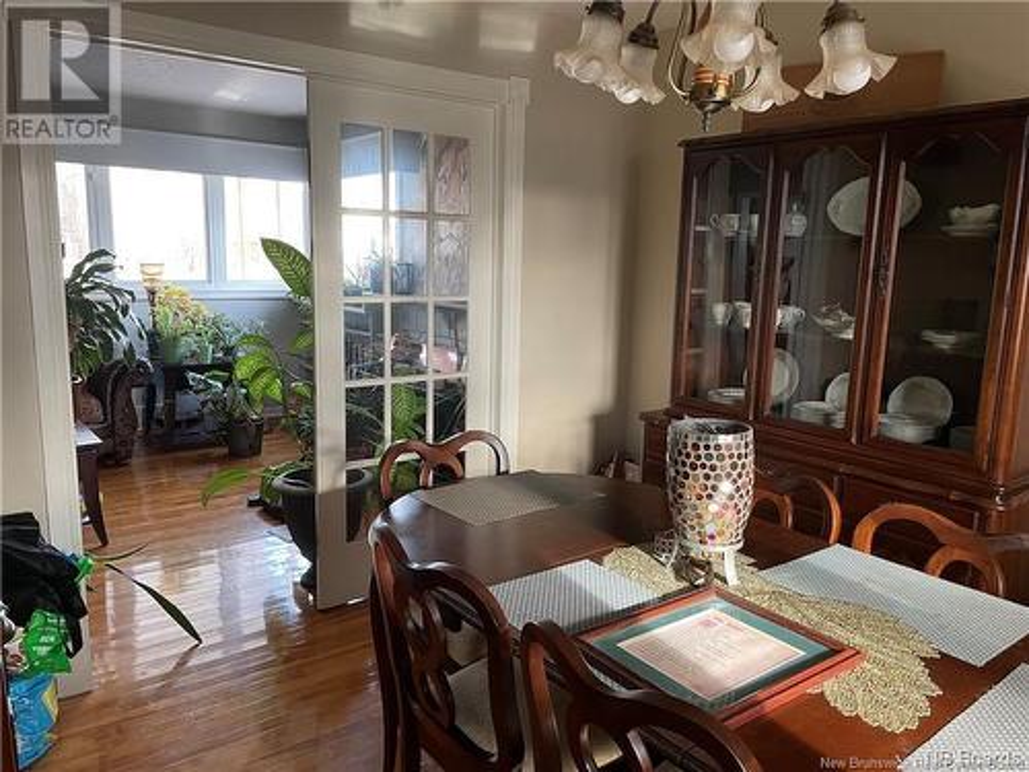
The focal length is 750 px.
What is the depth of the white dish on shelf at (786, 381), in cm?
270.3
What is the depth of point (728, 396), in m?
2.838
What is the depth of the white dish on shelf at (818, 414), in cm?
256.6
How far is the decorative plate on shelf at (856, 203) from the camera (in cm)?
248.6
